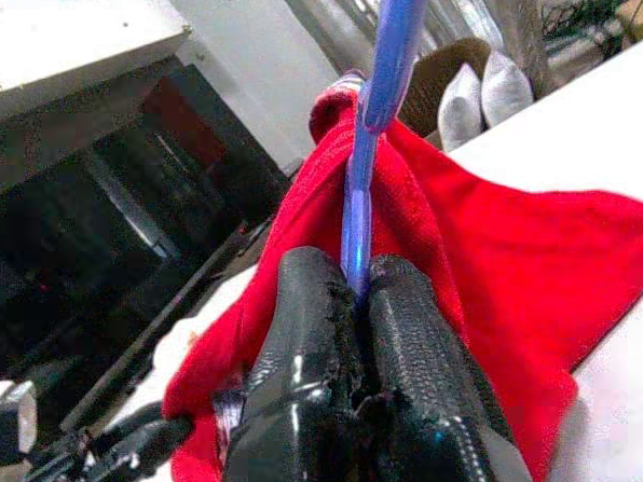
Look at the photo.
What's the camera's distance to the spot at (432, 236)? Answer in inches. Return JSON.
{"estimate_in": 4.7}
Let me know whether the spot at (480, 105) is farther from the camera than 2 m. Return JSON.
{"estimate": false}
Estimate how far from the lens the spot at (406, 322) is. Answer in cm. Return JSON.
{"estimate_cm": 6.8}
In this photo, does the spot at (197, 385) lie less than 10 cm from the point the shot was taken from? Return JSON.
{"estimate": false}
